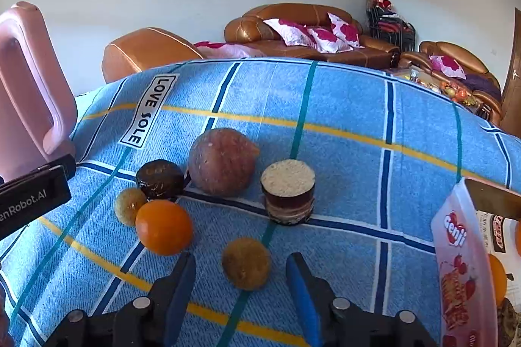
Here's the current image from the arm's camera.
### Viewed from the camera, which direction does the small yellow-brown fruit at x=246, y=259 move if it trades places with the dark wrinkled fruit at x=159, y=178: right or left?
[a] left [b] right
[a] left

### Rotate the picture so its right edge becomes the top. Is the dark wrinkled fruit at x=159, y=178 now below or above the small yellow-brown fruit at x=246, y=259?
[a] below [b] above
[a] below

